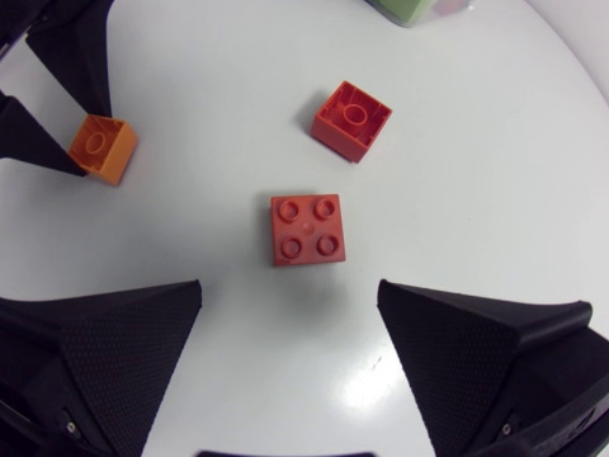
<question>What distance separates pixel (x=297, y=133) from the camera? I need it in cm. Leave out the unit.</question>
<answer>15.7</answer>
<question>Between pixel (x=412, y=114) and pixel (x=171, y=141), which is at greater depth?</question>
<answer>pixel (x=412, y=114)</answer>
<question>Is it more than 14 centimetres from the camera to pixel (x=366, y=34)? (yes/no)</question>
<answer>Yes</answer>
